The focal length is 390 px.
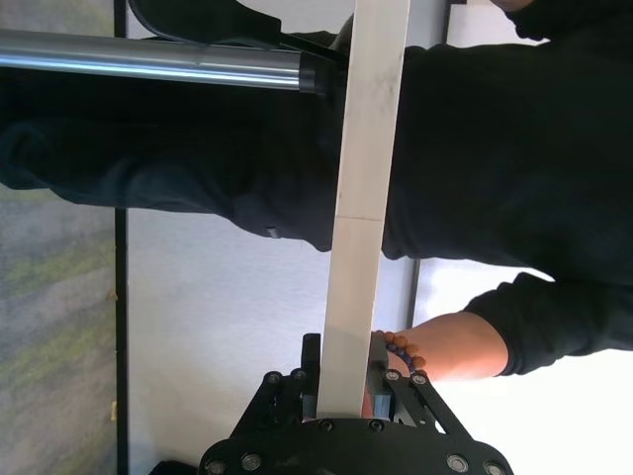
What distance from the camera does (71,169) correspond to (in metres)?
0.66

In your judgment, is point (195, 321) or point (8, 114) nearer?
point (8, 114)

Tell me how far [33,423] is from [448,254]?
116.8 centimetres

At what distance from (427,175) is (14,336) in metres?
1.05

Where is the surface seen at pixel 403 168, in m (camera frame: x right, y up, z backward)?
(0.125, 0.103, -0.564)

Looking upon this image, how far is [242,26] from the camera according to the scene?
0.935ft

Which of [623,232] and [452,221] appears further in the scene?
[452,221]

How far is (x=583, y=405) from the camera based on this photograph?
118.6 cm

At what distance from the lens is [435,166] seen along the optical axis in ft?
1.78

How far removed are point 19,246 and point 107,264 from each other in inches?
13.77

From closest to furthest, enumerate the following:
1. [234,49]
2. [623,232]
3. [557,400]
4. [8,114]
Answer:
[234,49] < [623,232] < [8,114] < [557,400]

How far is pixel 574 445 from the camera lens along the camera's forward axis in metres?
1.21

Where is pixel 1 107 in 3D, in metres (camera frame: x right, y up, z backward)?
(-0.566, 0.238, -0.694)

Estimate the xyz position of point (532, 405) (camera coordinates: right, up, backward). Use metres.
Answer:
(0.678, -0.519, -1.212)

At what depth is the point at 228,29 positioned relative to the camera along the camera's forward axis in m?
0.28

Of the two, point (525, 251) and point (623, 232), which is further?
point (525, 251)

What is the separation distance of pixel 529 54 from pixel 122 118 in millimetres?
645

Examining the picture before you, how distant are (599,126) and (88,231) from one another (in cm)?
127.3

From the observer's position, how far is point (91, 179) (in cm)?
65.6

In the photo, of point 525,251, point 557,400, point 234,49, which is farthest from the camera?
point 557,400

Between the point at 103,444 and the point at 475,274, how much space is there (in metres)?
1.38

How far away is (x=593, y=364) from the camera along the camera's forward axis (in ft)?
3.82

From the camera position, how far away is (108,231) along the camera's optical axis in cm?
128.4
